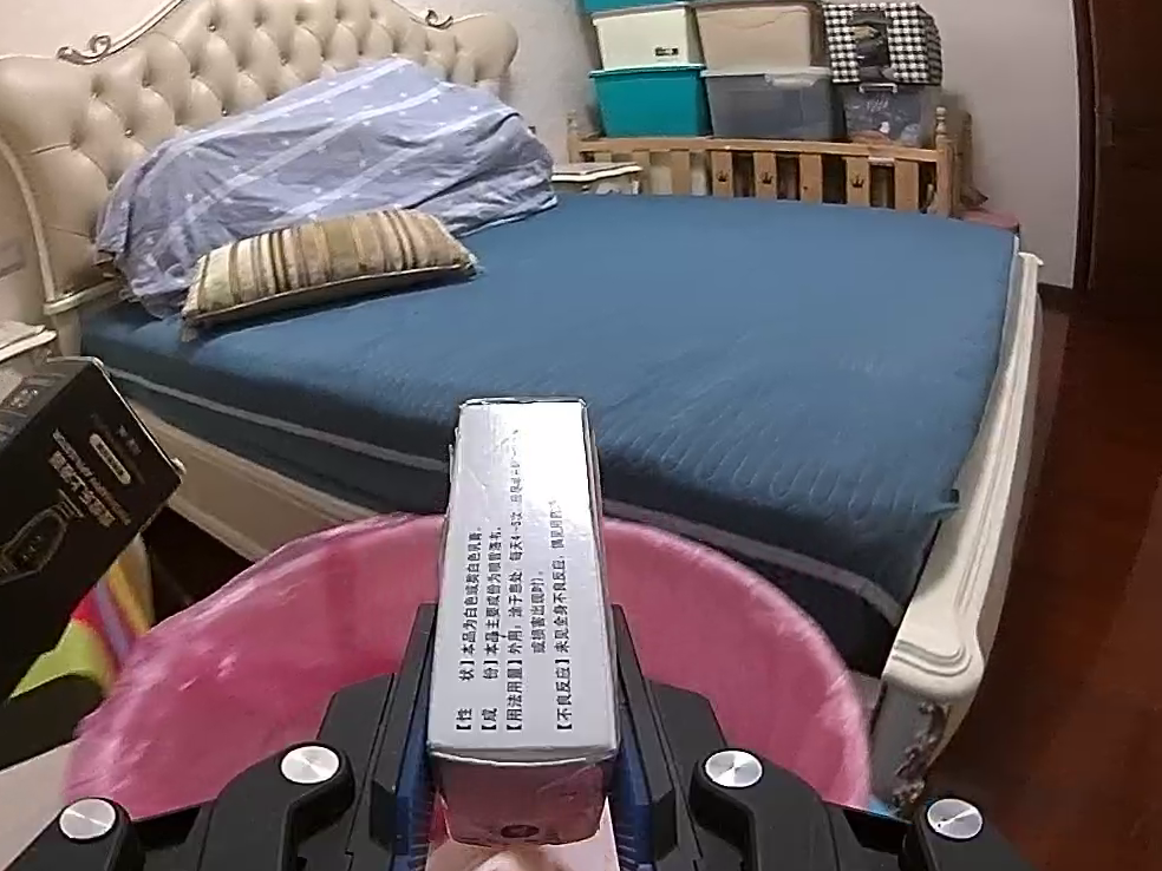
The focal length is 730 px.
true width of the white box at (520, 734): 25 mm
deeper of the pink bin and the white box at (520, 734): the pink bin
